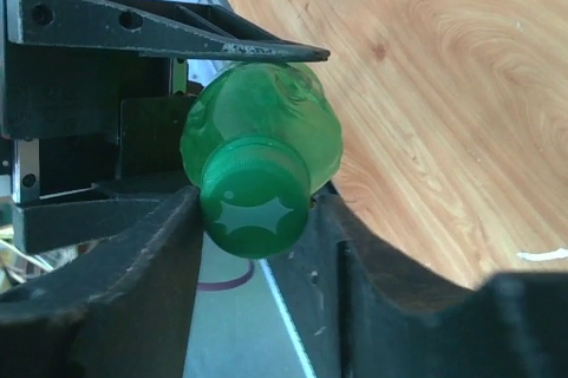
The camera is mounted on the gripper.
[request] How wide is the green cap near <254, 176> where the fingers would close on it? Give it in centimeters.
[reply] 2.9 cm.
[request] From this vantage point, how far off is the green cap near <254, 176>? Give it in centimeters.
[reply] 13.1 cm.
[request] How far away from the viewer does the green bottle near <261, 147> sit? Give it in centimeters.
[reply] 13.7 cm.
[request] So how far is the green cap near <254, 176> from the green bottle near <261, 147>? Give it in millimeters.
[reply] 10 mm.
